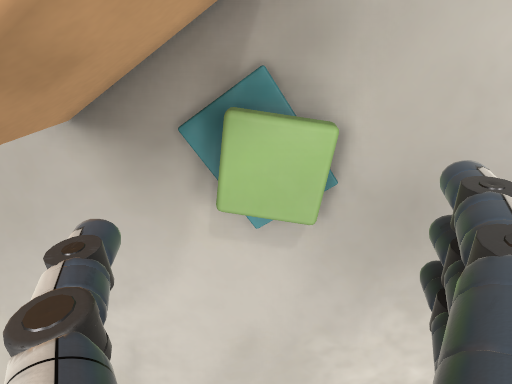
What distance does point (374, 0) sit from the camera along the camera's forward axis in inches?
8.61

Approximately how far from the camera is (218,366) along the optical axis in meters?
0.399

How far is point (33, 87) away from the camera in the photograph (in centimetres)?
14.6

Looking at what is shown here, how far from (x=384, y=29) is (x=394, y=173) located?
0.116 metres

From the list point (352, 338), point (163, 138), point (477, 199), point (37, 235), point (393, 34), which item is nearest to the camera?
point (477, 199)

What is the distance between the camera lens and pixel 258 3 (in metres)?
0.224

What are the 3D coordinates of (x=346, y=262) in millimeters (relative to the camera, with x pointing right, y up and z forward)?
(92, -72, 316)

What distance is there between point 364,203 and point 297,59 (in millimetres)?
140

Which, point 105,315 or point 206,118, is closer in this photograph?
point 105,315

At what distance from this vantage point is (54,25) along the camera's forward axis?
0.108 m

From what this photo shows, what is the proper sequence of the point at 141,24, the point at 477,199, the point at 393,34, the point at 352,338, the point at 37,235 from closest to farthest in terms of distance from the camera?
the point at 477,199 < the point at 141,24 < the point at 393,34 < the point at 37,235 < the point at 352,338

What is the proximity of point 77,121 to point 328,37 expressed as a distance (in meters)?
0.221

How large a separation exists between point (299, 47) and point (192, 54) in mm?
83

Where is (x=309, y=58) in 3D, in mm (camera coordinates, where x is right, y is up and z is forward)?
(41, 102, 237)

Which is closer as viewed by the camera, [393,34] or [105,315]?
[105,315]

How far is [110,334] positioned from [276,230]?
259 mm

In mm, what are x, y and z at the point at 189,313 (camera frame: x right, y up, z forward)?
(-78, -142, 362)

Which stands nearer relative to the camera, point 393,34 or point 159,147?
point 393,34

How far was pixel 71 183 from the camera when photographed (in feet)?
0.978

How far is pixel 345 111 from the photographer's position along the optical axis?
0.828 feet

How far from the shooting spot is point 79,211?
12.25 inches

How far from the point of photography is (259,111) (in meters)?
0.243

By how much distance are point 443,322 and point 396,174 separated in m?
0.185
